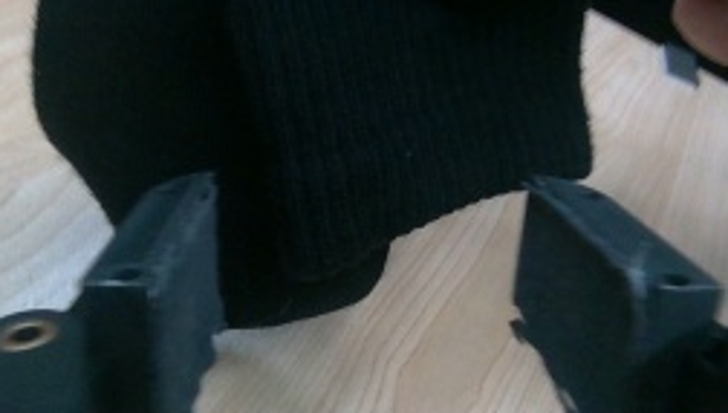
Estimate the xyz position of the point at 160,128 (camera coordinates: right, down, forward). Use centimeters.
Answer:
(-3.4, -1.3, 10.1)

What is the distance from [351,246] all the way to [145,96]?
1.67 inches

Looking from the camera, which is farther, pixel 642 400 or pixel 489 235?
pixel 489 235

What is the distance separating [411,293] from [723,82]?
0.33 m

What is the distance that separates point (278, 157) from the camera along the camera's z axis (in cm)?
10.0

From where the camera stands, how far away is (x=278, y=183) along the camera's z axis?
0.334ft

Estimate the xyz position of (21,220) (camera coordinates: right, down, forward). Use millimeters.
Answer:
(-98, 4, 171)

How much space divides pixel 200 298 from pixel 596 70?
1.119 ft

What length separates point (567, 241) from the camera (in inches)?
3.44

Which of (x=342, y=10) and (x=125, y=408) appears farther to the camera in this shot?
(x=342, y=10)

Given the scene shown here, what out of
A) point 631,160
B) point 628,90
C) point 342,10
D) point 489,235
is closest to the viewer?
point 342,10

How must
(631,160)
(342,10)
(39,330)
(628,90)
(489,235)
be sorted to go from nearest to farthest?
(39,330) < (342,10) < (489,235) < (631,160) < (628,90)

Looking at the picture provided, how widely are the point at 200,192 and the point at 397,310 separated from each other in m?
0.11

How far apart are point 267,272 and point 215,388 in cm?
5.4

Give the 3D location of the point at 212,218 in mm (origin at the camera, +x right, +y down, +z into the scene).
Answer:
(-24, 2, 97)

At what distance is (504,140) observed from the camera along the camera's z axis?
118mm

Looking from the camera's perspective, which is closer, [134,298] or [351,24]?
[134,298]

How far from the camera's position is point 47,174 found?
0.19 m

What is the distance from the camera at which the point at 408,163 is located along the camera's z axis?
0.11 meters

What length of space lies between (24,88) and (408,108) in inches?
6.43

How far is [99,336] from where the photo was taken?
2.77 inches

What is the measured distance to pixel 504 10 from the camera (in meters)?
0.11

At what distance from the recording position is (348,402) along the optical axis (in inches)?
6.61
